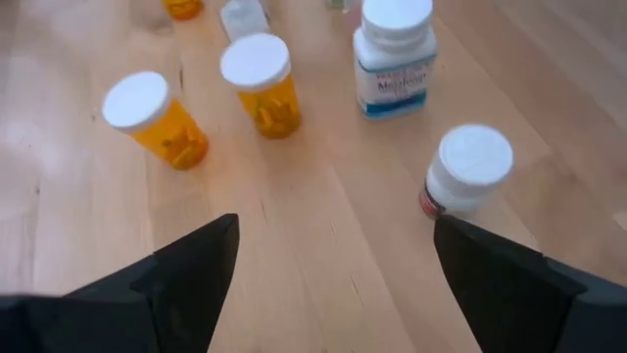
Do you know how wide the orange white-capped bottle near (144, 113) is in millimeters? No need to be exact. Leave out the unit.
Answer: 38
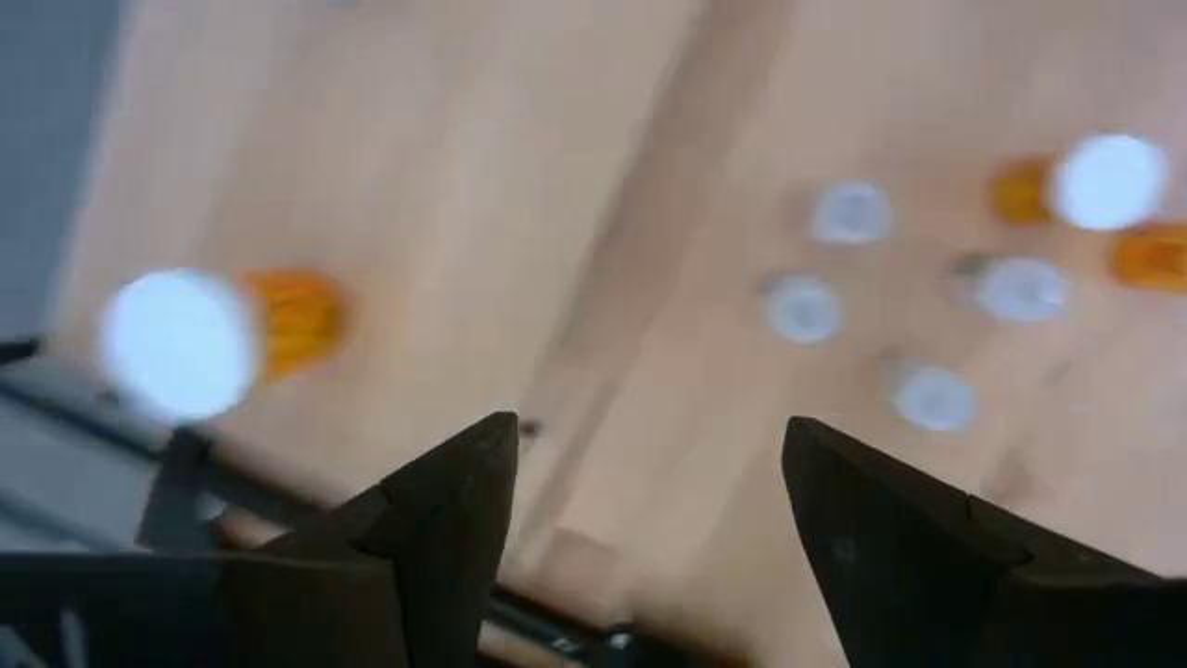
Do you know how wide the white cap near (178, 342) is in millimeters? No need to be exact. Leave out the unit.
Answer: 49
